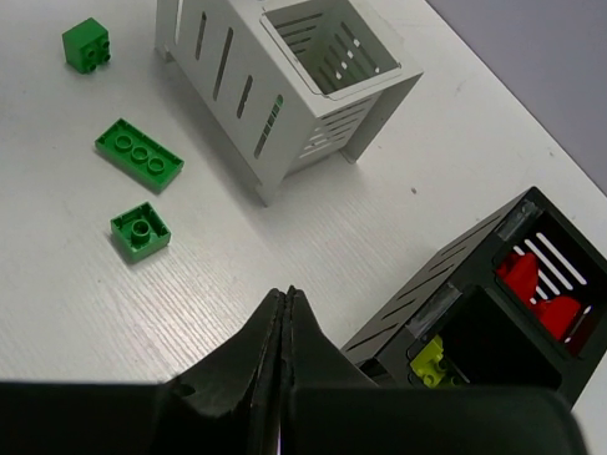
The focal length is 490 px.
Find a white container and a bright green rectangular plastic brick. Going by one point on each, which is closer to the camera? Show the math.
White container: at (297, 67), depth ~ 32.1 cm
Bright green rectangular plastic brick: at (125, 146), depth ~ 39.3 cm
Comparison: 32.1 < 39.3
Answer: white container
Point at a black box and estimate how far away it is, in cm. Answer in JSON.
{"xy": [458, 307], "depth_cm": 28.9}
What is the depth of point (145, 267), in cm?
37.3
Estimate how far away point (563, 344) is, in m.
0.330
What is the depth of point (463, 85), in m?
0.563
